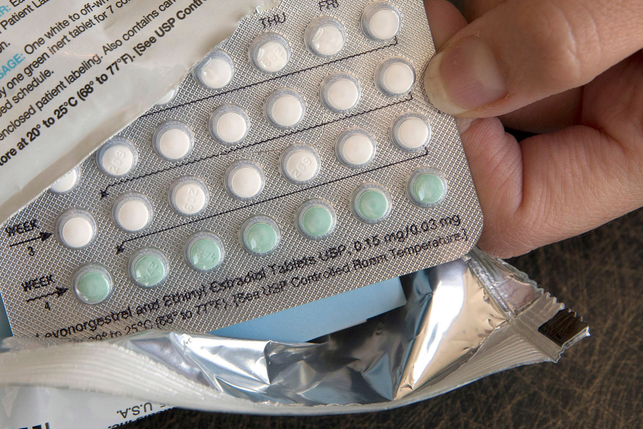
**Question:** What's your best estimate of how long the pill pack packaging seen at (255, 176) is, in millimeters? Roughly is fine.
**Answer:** about 94 millimeters

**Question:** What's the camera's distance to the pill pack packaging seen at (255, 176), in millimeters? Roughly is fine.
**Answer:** about 127 millimeters

